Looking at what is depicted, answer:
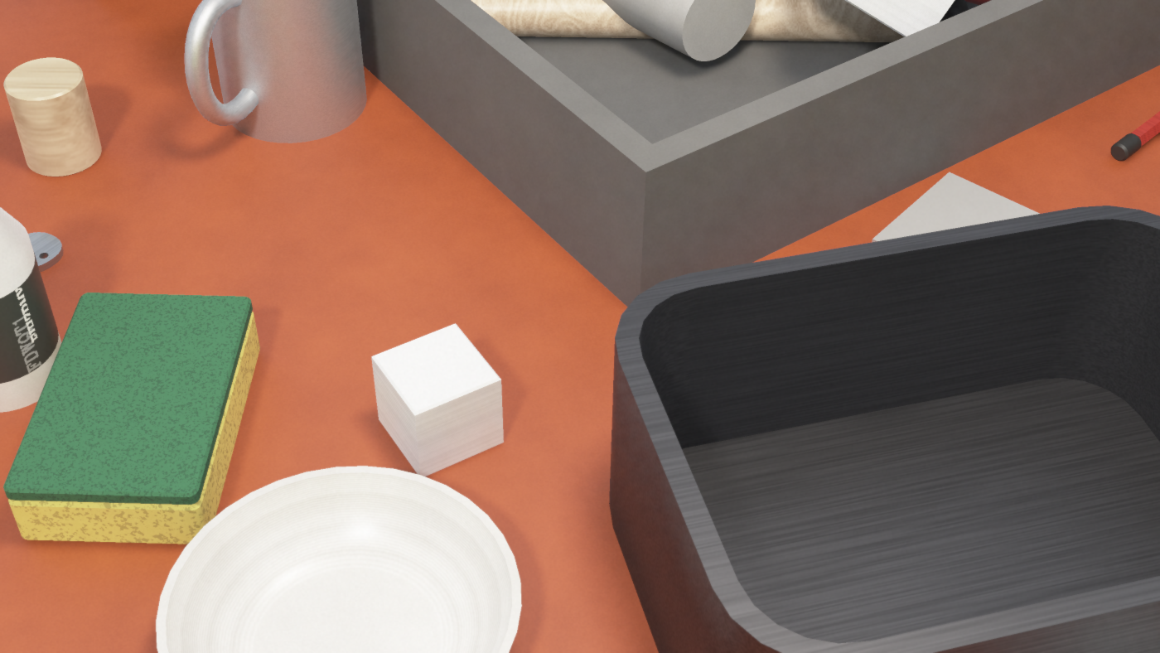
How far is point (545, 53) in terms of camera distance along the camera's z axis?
30.23 inches

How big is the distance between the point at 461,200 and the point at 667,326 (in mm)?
193

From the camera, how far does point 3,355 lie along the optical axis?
566 mm

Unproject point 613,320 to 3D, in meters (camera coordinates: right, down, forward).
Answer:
(0.014, -0.003, 0.625)

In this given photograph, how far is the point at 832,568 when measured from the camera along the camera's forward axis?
1.729ft

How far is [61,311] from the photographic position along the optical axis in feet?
2.05

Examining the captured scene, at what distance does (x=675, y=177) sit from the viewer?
23.15 inches

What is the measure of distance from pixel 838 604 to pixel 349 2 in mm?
357

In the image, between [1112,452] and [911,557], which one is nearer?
[911,557]

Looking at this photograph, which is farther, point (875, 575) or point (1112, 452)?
point (1112, 452)

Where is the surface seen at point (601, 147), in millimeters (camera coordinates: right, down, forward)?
(8, -71, 596)

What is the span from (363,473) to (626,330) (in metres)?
0.11

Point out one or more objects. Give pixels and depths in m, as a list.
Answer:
- mug (278, 66): 0.685 m
- cylinder (53, 116): 0.671 m

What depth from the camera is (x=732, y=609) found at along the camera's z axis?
1.361 feet

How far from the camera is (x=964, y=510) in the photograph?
0.55 m

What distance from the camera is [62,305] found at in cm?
62.9

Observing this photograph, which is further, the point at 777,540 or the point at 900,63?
the point at 900,63

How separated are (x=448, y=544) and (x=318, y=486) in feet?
0.17
